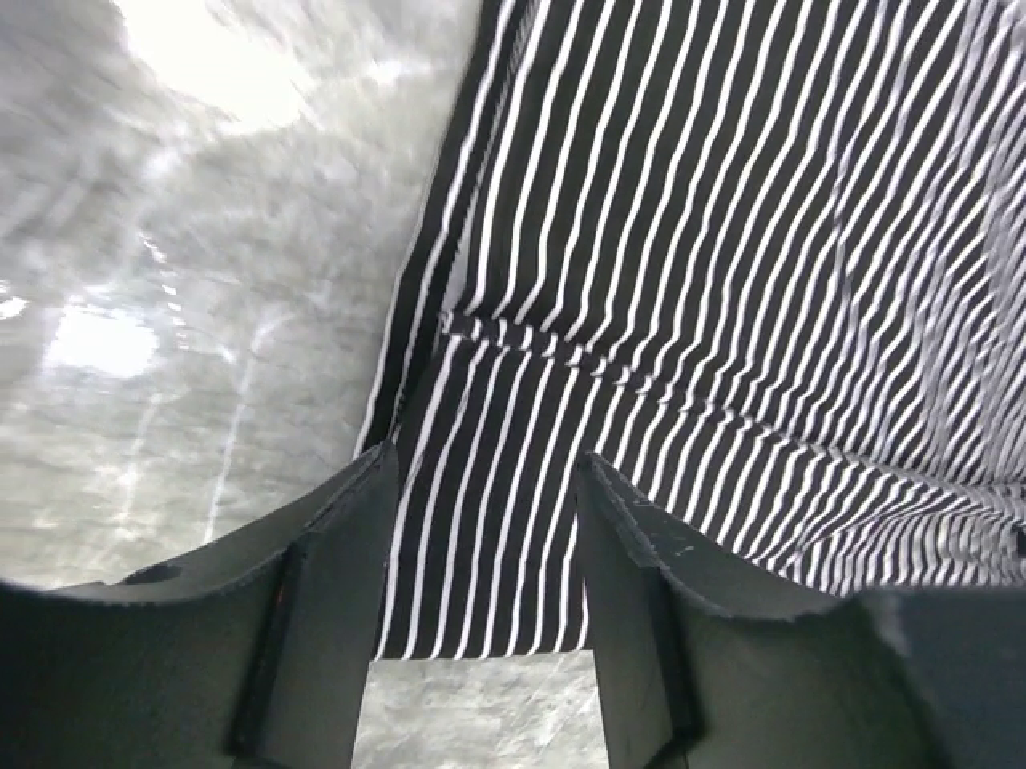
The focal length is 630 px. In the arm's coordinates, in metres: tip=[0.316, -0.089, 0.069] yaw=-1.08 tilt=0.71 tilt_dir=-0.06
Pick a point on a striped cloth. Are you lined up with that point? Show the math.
Striped cloth: pixel (717, 260)
Going straight down, the gripper lands at: (422, 397)
Offset right in the image: about 0.109 m
Offset up in the image: about 0.040 m
Image right, in the arm's axes = (cos(yaw), sin(yaw)) = (cos(-1.08), sin(-1.08)) = (0.471, -0.882)
Image up, in the arm's axes = (-sin(yaw), cos(yaw)) = (0.882, 0.471)
Move = offset right * image right + offset up * image up = 0.109 * (0.471, -0.882) + 0.040 * (0.882, 0.471) = (0.087, -0.077) m
New position = tip + move = (0.316, -0.089) + (0.087, -0.077) = (0.403, -0.166) m
Distance to move = sqrt(0.087^2 + (-0.077)^2) = 0.116 m
Lined up (within 0.02 m)? 0.116 >= 0.02, so no
